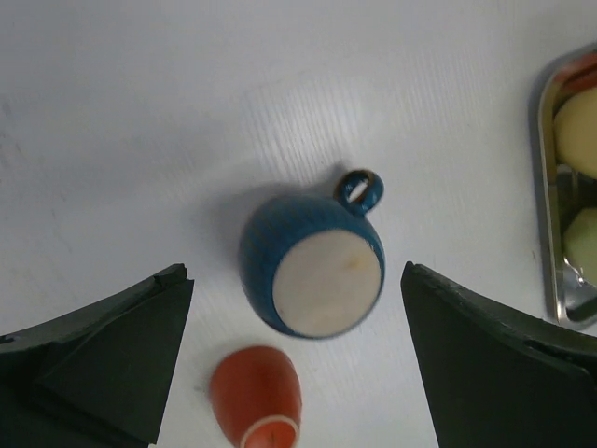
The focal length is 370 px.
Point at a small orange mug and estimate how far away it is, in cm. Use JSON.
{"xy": [254, 386], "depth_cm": 23.5}
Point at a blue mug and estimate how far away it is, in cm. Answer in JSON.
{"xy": [312, 263], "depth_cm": 18.9}
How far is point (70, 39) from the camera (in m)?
0.182
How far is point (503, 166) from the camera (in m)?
0.286
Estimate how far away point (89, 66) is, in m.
0.188
